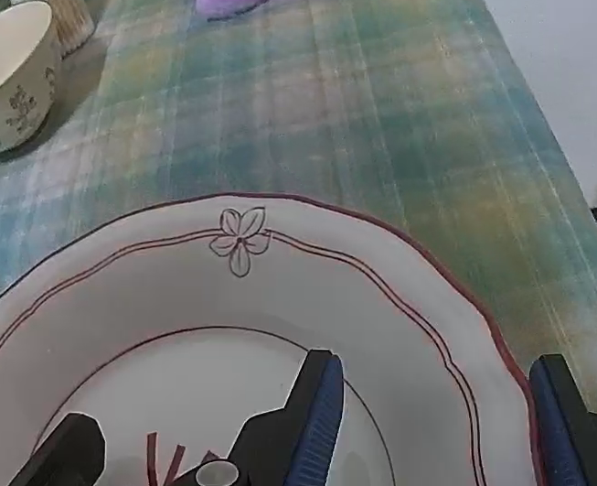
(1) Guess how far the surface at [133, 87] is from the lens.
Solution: 0.376 m
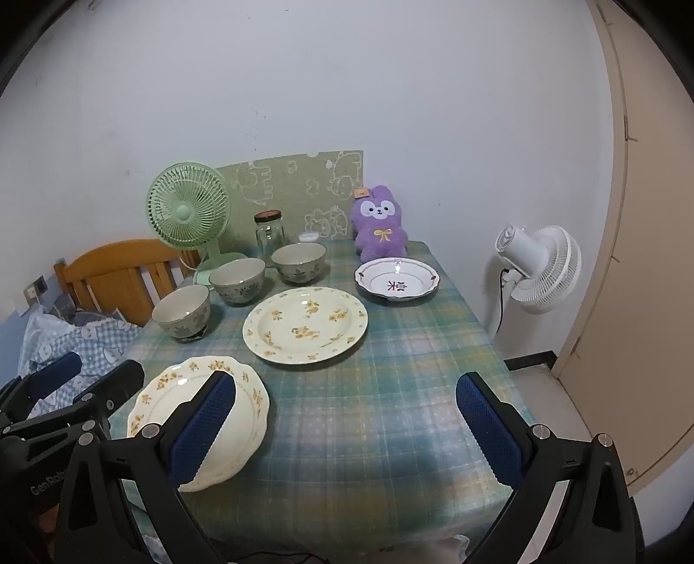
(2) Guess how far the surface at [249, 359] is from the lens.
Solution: 0.407 m
